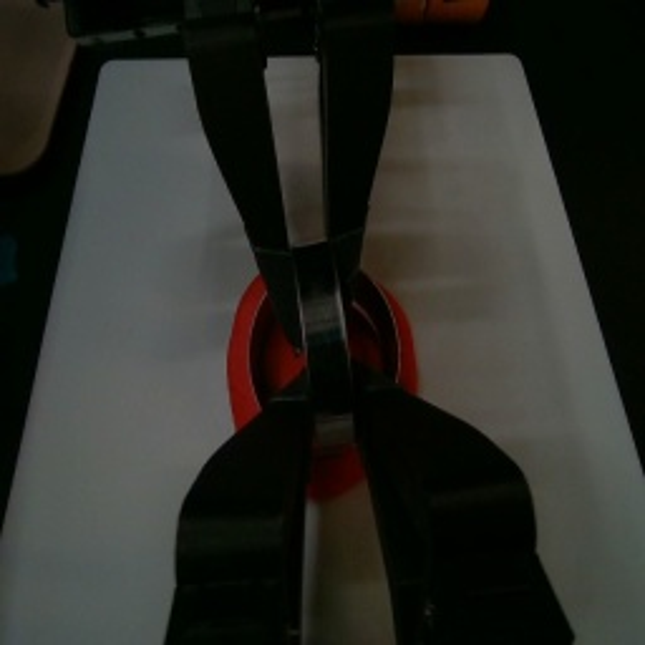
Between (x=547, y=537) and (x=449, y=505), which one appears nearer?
(x=449, y=505)

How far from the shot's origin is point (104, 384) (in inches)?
6.37

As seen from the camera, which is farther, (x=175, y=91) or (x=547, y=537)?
(x=175, y=91)

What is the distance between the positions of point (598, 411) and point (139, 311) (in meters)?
0.199

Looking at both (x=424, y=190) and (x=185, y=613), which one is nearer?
(x=185, y=613)

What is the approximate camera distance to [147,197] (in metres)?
0.190

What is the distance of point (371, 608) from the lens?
13.9cm

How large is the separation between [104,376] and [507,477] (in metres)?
0.154

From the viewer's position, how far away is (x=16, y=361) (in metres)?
0.164

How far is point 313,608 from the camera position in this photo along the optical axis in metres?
0.138

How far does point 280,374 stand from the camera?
0.143 m

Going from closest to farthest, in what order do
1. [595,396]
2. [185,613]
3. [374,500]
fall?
[185,613], [374,500], [595,396]

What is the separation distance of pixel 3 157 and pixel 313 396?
19.2 cm

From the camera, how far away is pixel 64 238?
182mm

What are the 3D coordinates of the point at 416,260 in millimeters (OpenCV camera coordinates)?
(44, -22, 184)

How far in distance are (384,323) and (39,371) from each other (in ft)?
0.469

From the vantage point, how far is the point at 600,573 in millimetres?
145

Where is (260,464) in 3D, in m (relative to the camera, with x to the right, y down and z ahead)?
(-0.013, 0.023, 0.085)

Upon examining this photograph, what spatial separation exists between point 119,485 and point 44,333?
0.063 metres

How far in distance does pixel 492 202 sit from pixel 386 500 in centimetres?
13.5

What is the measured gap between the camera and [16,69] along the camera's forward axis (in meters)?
0.211

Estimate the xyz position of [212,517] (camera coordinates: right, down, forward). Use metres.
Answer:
(-0.020, 0.027, 0.071)

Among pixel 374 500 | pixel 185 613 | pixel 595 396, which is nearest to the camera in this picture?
pixel 185 613
